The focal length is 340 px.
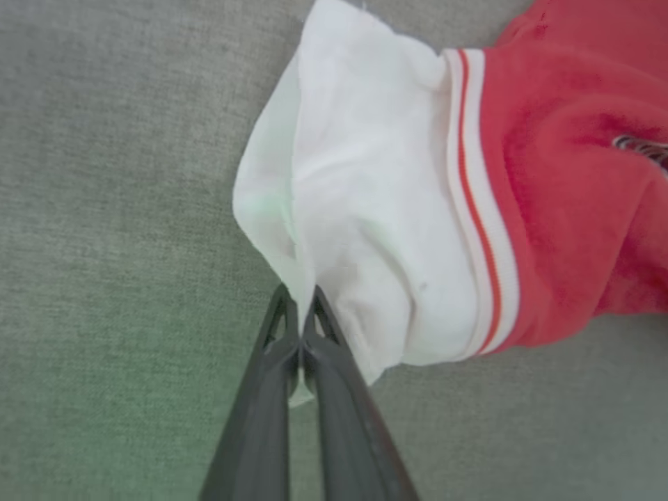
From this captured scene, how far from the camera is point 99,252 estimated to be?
0.10m

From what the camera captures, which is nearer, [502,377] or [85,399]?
[85,399]

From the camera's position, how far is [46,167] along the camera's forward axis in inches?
3.51

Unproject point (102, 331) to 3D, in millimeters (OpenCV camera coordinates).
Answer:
(-70, 25, 97)

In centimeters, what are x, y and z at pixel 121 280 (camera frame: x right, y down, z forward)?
(-6.4, 0.9, 9.7)

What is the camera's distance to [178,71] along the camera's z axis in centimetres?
10.1

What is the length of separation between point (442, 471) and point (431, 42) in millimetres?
171

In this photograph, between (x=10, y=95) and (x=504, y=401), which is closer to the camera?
(x=10, y=95)

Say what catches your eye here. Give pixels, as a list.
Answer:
- white sleeve [359,180]

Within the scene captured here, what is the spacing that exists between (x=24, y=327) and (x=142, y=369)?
0.04 metres

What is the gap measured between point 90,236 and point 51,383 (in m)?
0.05

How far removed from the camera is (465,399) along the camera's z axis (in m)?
0.14

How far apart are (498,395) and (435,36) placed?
14.8 centimetres

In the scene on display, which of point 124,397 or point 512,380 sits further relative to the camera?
point 512,380

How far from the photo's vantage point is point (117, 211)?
0.10m

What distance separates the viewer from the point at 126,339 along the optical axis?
0.10 m

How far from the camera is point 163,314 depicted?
102 millimetres

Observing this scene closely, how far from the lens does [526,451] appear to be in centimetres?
15.9
